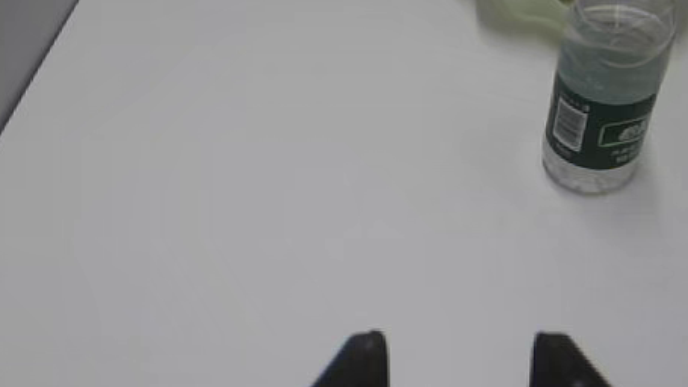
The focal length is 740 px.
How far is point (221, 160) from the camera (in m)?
0.473
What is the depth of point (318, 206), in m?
0.449
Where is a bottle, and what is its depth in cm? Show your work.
Pixel: (619, 32)
Opposite edges: (564, 32), (667, 57)
Span in pixels = sqrt((667 - 564)^2 + (57 - 32)^2) = 106 px
True span: about 5.5 cm
Depth = focal length * true span / span in pixels = 740 * 5.5 / 106 = 38.4 cm
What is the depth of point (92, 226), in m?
0.438
